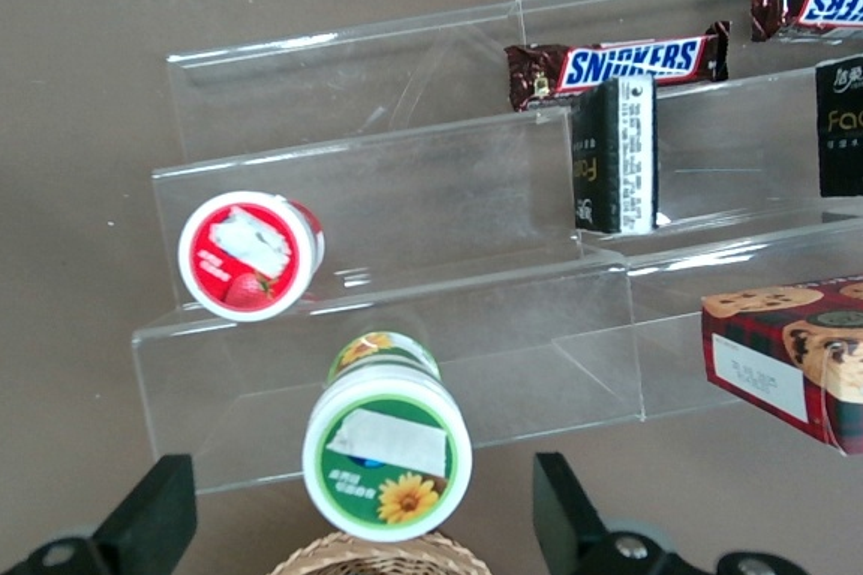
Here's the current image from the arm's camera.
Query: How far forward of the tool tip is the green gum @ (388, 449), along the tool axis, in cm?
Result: Roughly 2.6 cm.
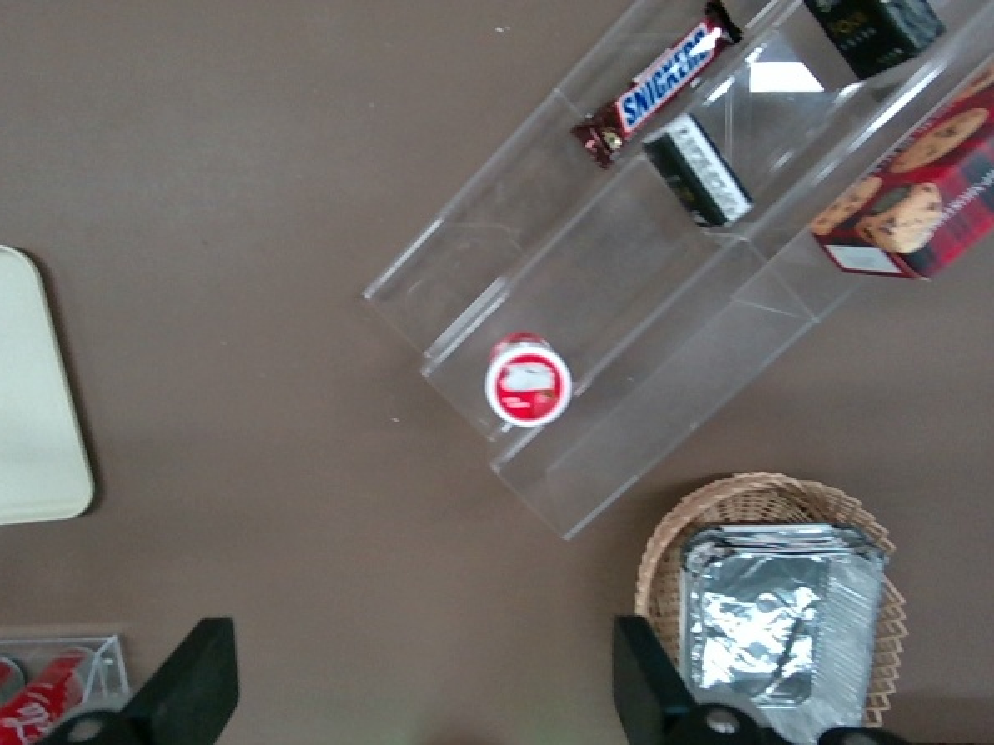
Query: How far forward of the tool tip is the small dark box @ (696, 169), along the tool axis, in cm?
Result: Roughly 28.4 cm.
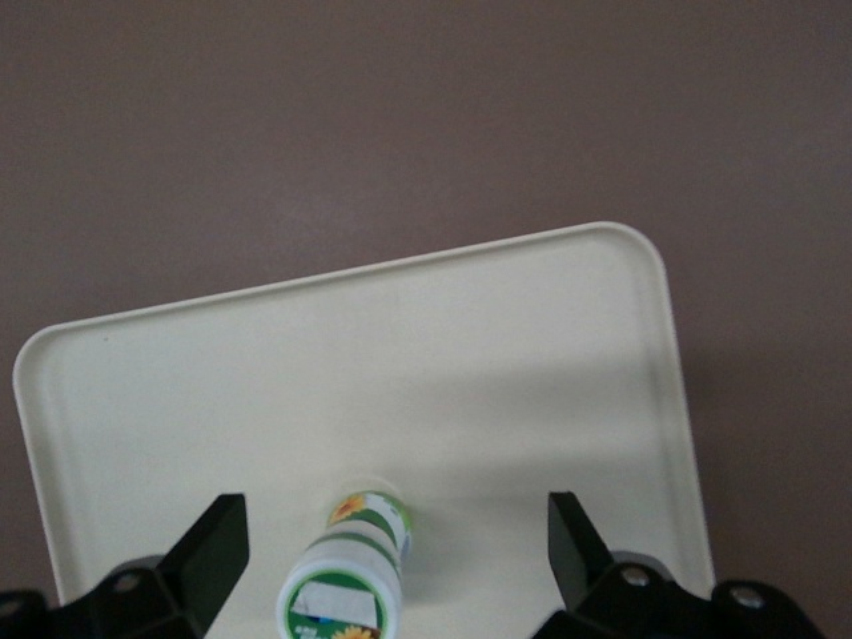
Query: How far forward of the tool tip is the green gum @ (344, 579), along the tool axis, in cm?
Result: Roughly 6.0 cm.
